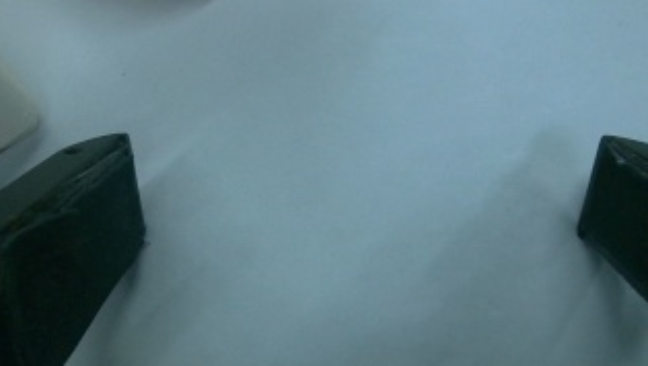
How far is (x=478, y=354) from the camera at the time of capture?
0.09 meters

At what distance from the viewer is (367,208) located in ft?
0.33

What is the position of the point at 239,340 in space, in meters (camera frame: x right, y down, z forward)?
(-0.017, 0.031, 0.090)

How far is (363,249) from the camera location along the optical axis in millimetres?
96

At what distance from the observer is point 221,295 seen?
0.09m

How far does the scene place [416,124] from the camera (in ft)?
0.35

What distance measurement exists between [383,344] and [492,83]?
6.9cm

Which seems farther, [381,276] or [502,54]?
[502,54]

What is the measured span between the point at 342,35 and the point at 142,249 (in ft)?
0.23

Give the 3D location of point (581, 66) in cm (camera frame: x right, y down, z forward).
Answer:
(6.7, -3.0, 11.4)

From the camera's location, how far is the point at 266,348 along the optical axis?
8.9 cm

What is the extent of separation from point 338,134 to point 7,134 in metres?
0.07

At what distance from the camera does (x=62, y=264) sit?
0.06m

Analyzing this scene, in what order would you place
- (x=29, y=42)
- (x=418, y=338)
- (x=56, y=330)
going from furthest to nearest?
(x=29, y=42) → (x=418, y=338) → (x=56, y=330)

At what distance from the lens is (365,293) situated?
0.09m

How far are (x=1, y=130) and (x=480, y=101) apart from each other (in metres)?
0.11

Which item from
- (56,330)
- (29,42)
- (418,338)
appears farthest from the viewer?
(29,42)

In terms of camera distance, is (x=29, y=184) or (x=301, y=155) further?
(x=301, y=155)

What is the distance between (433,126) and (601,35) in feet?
0.19

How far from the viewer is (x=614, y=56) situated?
0.377 feet

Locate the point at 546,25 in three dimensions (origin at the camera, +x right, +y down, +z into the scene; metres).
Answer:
(0.061, -0.043, 0.118)

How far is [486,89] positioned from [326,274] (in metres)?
0.06
